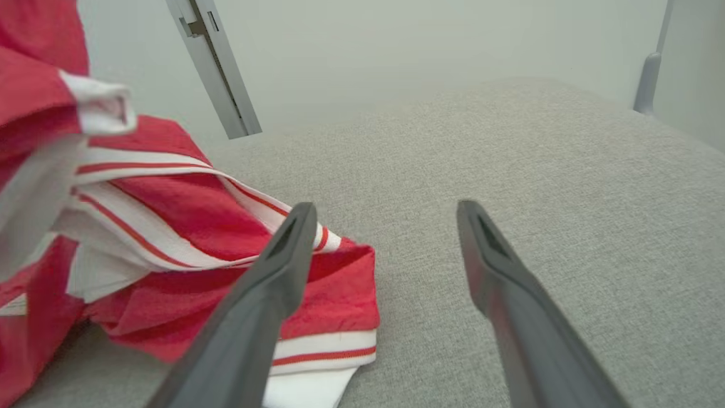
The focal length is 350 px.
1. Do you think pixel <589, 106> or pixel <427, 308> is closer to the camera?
pixel <427, 308>
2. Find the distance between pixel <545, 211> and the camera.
25.7 cm
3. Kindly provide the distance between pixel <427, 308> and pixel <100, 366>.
20.2 cm
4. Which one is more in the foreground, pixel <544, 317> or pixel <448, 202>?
pixel <544, 317>
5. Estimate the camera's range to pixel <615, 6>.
71.6 cm
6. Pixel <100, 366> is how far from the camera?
21.9 cm
